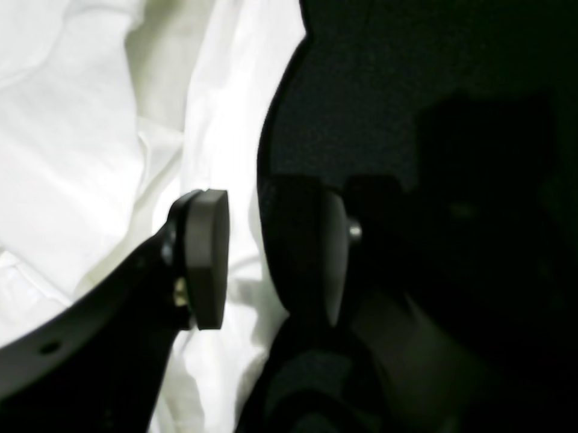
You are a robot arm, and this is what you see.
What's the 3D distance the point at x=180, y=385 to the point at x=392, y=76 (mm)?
approx 174 mm
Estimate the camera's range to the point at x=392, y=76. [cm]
The depth is 14.0 cm.
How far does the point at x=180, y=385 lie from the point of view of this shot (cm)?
It's roughly 16.2 cm from the lens.
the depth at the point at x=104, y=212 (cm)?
It's 15.3 cm away.
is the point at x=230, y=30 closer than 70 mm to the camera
no
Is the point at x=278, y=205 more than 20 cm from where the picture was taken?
no
